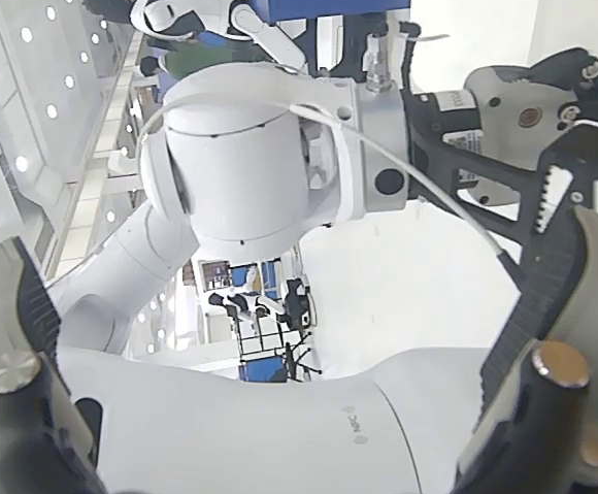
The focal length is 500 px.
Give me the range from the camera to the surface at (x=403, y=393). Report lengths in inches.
19.5

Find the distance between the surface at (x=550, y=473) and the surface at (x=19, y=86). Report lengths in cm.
649.3

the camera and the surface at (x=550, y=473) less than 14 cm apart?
Yes

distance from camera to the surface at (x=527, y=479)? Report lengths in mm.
72

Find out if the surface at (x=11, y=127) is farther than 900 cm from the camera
No

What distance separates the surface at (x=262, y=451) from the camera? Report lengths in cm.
43.4

